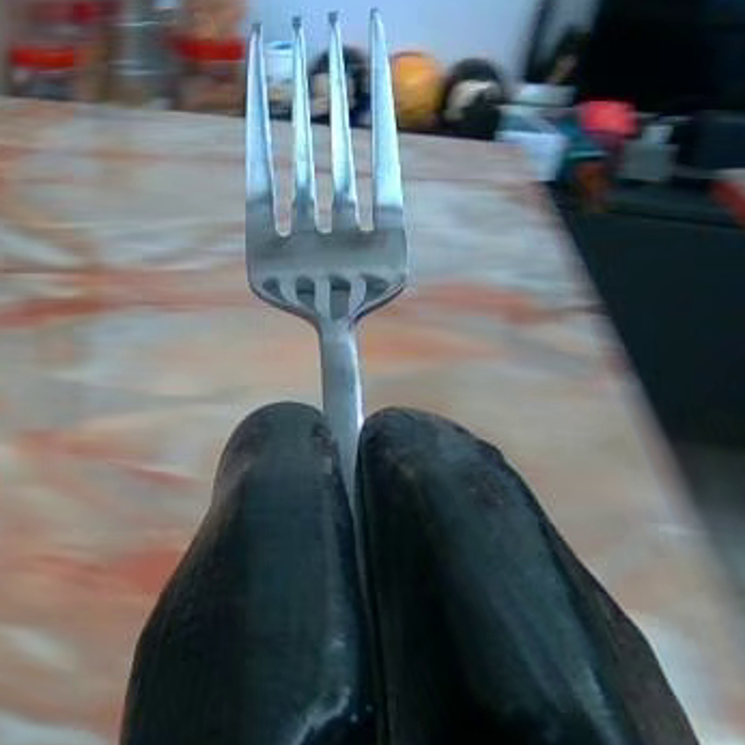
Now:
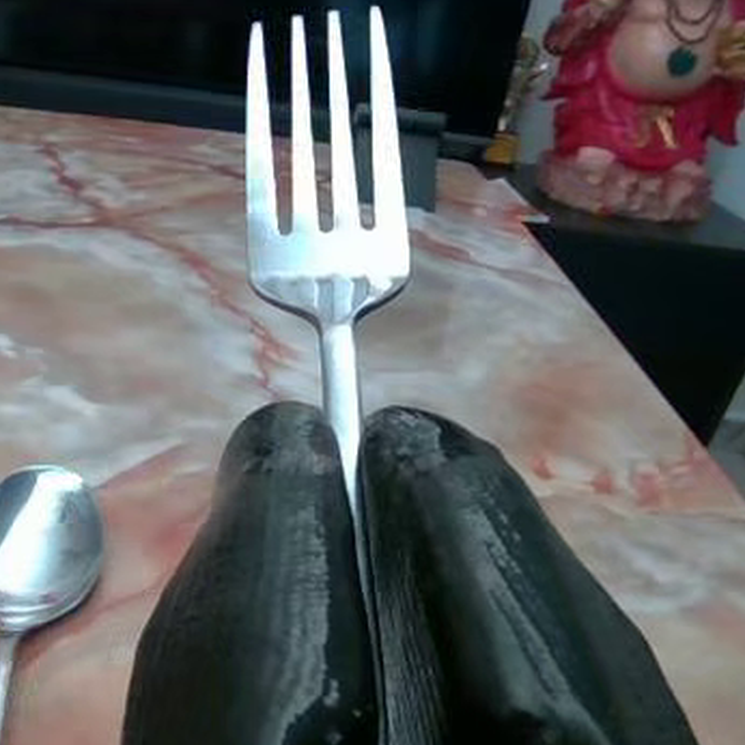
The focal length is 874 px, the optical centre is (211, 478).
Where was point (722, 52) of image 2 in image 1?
out of view
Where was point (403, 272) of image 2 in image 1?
moved
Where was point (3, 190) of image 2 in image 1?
hidden
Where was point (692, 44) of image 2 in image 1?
out of view
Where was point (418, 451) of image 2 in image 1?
on the gripper
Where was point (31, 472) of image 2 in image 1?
out of view
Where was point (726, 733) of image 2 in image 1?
out of view
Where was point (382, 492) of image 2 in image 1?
on the gripper
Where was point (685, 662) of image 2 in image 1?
out of view
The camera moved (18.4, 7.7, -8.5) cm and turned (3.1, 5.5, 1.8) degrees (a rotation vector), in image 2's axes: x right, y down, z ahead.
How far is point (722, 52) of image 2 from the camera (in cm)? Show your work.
In image 1: out of view, so can't triangulate
Estimated depth ~ 117.5 cm
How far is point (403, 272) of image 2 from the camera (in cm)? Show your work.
In image 1: it moved, so can't triangulate
Estimated depth ~ 12.3 cm
